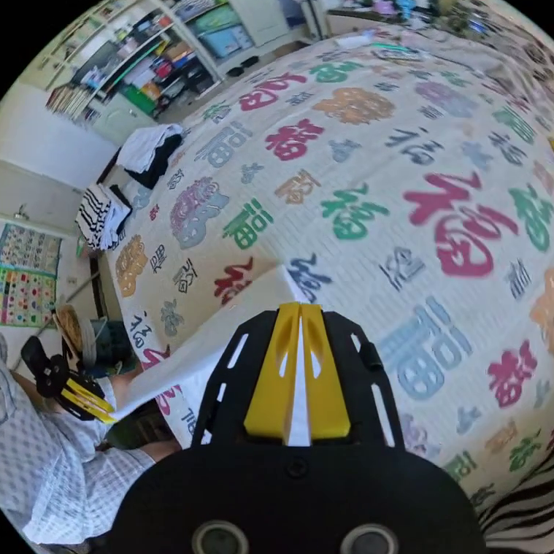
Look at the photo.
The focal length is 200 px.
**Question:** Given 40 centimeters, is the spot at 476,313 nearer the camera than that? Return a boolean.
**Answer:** True

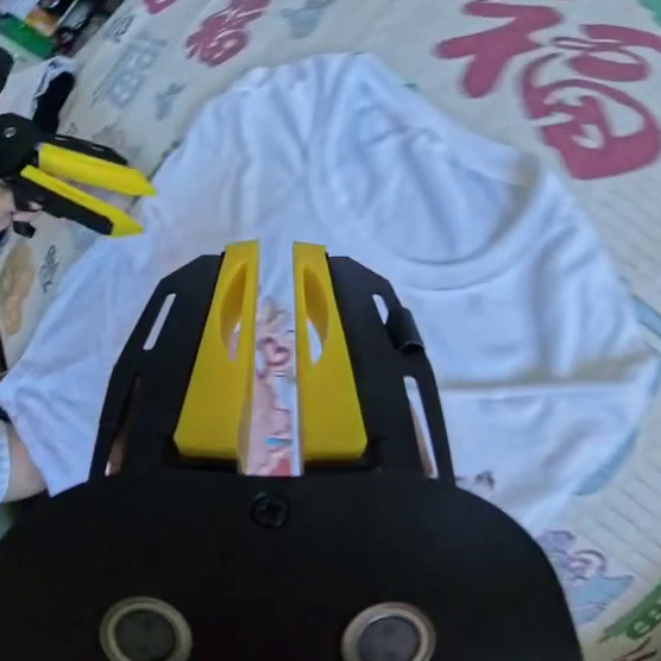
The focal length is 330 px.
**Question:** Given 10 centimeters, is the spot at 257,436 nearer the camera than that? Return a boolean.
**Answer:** False

